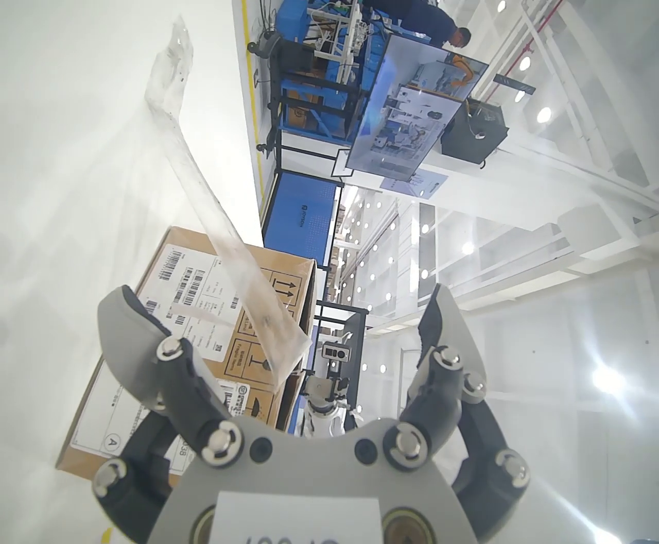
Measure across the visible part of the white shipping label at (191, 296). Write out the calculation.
Actual size ≈ 9.9 cm
Endpoints: (150, 274), (236, 321)
Size in the image = √((236 - 150)² + (321 - 274)²) = 98 px
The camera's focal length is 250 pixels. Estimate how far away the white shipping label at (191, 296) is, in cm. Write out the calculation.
Depth = focal length × actual size / size in the image = 250 × 9.9 / 98 = 25.3 cm
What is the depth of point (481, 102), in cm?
303.3
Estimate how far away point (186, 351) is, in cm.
8.0
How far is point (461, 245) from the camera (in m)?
4.894
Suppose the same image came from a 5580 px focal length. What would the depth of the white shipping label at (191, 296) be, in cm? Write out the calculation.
Depth = focal length × actual size / size in the image = 5580 × 9.9 / 98 = 563.7 cm
